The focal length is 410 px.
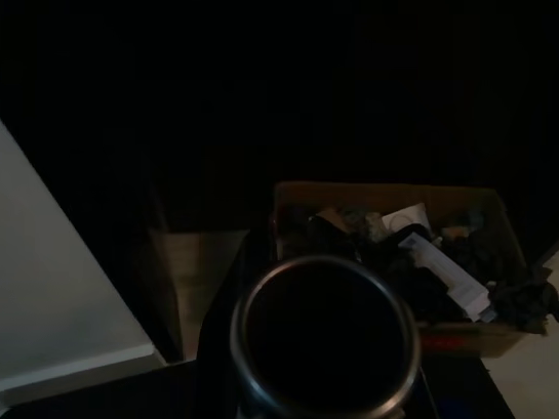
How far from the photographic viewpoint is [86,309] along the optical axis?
0.554 meters

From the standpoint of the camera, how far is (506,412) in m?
0.657

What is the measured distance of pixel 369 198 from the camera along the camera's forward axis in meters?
0.726

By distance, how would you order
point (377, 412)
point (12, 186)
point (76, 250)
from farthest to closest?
point (76, 250)
point (12, 186)
point (377, 412)

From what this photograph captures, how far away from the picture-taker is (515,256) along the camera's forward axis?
64.8 cm

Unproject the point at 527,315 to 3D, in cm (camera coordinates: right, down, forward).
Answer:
(33.8, 14.4, 56.7)

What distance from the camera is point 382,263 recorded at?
2.020ft

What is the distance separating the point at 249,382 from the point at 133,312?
18.56 inches

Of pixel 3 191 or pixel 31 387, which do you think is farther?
pixel 31 387

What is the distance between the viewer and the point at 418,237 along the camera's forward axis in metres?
0.658

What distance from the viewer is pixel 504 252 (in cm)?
66.7

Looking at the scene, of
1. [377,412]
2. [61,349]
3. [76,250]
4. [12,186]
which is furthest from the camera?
[61,349]

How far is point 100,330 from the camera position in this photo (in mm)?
607

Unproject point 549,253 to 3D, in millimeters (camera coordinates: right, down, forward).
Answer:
(478, 78, 735)

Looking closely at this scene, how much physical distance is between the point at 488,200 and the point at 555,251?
15.0cm

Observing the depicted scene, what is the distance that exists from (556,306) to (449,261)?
145 mm

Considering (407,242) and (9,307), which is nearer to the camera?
(9,307)

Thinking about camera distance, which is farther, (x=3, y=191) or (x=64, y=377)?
(x=64, y=377)

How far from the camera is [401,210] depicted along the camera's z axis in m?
0.731

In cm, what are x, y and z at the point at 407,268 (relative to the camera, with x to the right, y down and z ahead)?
(18.6, 8.6, 60.1)

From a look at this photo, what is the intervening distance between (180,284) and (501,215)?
0.571 m

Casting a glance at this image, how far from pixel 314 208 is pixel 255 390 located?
654mm

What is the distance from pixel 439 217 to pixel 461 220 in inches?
1.44
